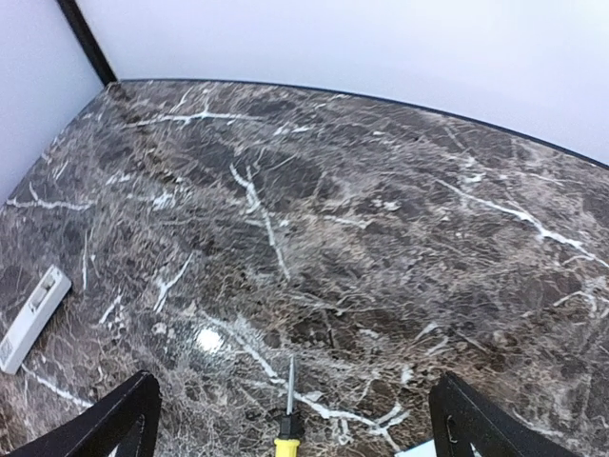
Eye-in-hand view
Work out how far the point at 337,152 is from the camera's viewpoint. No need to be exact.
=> Roughly 37 centimetres from the viewpoint.
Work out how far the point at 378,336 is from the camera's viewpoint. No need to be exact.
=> Roughly 25 centimetres from the viewpoint.
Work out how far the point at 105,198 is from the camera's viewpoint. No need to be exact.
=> Roughly 40 centimetres from the viewpoint.
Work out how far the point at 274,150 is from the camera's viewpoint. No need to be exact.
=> Roughly 39 centimetres from the viewpoint.
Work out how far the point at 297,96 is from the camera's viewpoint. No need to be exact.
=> Roughly 44 centimetres from the viewpoint.
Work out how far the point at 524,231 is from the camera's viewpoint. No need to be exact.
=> Roughly 28 centimetres from the viewpoint.
